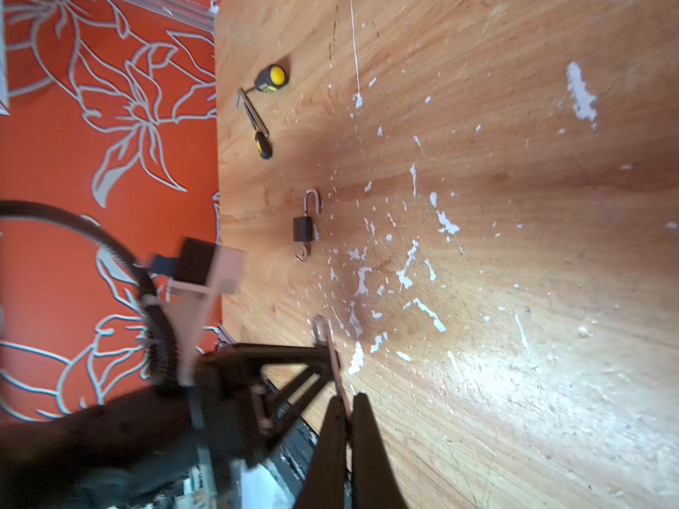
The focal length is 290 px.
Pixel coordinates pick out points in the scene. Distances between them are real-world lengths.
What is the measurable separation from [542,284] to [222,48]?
2.502 feet

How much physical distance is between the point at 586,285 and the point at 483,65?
128 mm

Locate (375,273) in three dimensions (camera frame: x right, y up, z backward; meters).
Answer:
(0.032, -0.015, -0.254)

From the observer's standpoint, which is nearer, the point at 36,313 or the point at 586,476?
the point at 586,476

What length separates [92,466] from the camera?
16.2cm

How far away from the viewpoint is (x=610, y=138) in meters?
0.120

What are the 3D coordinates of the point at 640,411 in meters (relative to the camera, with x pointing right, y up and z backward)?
(0.128, -0.063, -0.119)

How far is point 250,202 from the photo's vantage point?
1.737ft

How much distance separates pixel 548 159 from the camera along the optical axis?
0.140 m

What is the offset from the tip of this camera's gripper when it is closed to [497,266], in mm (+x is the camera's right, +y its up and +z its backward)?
(91, 41, -69)

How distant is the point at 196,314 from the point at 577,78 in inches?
9.80

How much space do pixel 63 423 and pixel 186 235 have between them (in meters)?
0.627

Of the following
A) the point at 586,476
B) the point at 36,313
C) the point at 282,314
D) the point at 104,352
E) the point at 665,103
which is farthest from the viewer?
the point at 104,352

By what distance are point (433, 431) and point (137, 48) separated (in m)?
0.897

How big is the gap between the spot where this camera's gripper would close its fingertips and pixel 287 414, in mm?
127

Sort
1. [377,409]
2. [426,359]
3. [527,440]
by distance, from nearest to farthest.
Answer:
[527,440], [426,359], [377,409]

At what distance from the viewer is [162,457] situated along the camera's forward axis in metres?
0.174

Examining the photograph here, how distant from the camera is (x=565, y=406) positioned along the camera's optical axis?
0.141 metres

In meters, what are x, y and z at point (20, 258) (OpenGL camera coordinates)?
(-0.627, -0.007, -0.584)

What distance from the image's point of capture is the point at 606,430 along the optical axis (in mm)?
128

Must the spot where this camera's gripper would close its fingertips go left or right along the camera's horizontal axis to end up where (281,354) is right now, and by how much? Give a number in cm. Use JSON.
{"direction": "left", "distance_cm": 4.3}

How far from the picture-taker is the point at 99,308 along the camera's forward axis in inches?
25.90

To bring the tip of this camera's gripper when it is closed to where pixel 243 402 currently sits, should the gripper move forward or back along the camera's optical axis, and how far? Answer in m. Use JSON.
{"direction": "forward", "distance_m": 0.090}

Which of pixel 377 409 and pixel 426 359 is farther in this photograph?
pixel 377 409

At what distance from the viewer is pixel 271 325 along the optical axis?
0.470 m

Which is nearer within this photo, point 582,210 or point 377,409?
point 582,210

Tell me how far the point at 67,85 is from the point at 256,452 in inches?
31.28
